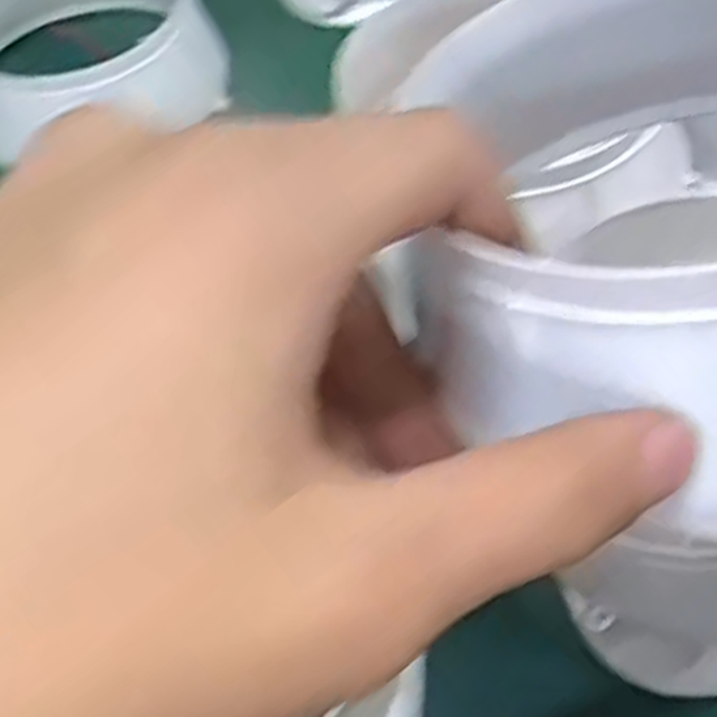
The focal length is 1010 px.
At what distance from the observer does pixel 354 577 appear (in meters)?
0.120

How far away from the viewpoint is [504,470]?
0.134m

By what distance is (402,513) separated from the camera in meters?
0.126

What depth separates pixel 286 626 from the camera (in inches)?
4.52

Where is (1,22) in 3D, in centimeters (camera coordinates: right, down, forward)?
(-16.7, -16.1, 51.7)

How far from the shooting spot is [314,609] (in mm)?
117

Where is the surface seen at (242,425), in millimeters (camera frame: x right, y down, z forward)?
(-12, 7, 116)

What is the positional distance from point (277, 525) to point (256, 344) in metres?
0.021

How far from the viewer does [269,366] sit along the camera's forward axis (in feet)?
0.389

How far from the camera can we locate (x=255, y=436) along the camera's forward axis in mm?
117

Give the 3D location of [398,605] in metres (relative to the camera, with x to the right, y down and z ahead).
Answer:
(0.005, 0.030, 0.122)

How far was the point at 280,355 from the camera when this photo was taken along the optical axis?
0.120m

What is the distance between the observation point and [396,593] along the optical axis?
12.2cm
